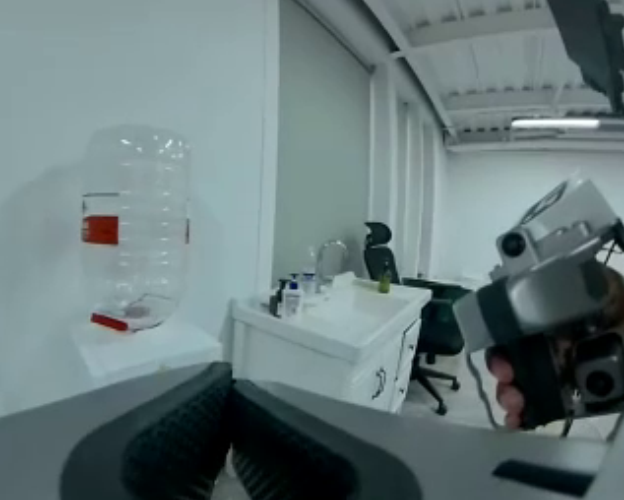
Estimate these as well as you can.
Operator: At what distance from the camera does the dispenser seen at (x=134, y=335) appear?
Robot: Looks like 567 millimetres.
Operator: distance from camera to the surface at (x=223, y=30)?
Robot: 929 millimetres.
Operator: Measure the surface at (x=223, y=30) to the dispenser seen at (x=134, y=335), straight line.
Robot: The distance is about 1099 millimetres.
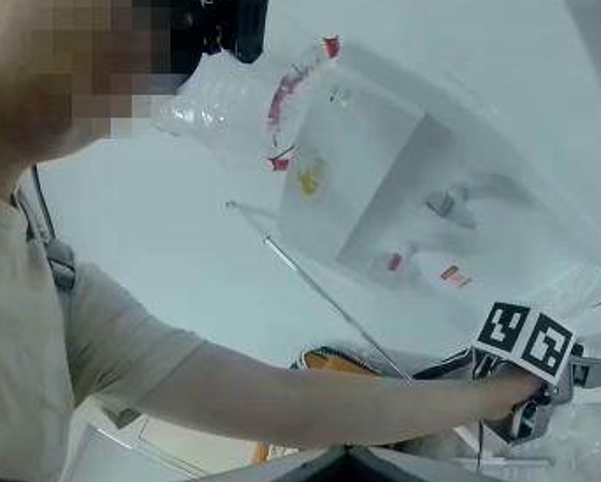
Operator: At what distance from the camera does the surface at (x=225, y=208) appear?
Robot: Looks like 883 millimetres.
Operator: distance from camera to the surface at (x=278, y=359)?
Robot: 1517 millimetres.
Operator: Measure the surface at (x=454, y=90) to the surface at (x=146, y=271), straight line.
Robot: The distance is about 1565 millimetres.
